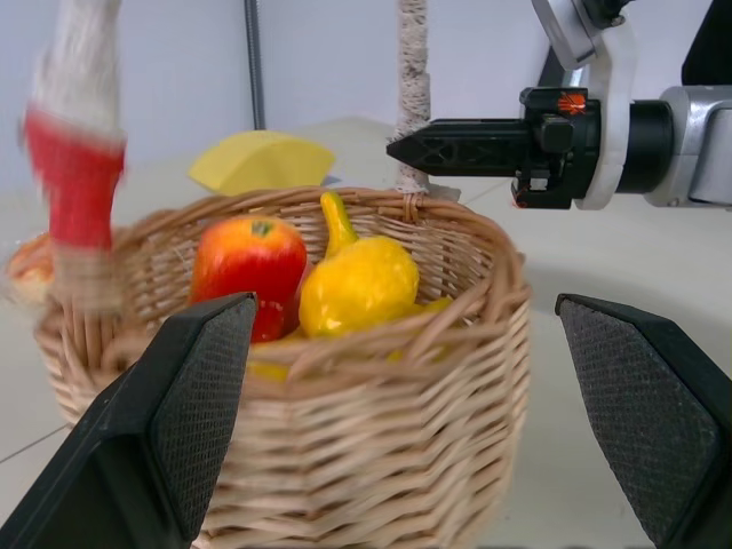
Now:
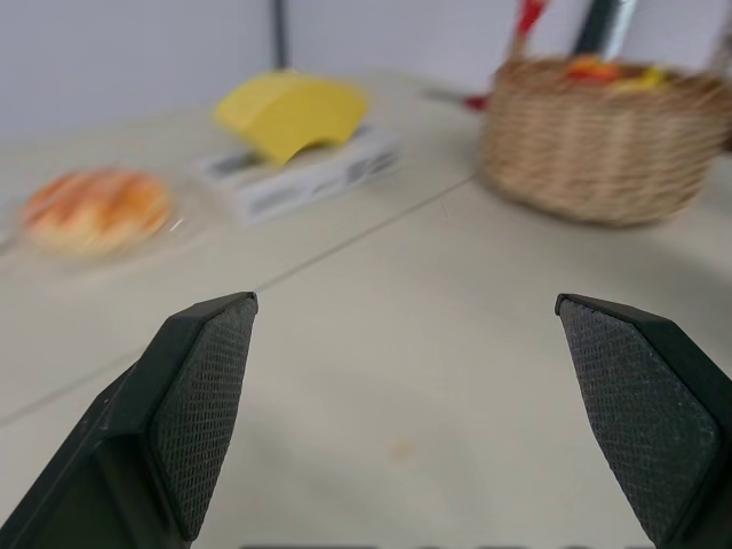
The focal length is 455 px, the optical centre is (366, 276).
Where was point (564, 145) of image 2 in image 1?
hidden
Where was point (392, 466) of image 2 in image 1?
hidden
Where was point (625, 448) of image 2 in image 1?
on the gripper
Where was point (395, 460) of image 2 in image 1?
hidden
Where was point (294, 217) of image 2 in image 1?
hidden
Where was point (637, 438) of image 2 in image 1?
on the gripper
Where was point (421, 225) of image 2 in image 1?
hidden
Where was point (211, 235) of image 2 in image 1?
hidden
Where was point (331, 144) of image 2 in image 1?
hidden
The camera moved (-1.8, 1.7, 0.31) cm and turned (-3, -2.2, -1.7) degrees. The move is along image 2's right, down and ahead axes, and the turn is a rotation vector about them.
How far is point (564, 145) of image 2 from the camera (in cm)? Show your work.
In image 1: hidden, so can't triangulate
Depth by eye: about 35.6 cm
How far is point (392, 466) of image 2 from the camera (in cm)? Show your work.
In image 1: hidden, so can't triangulate
Depth by eye: about 19.0 cm
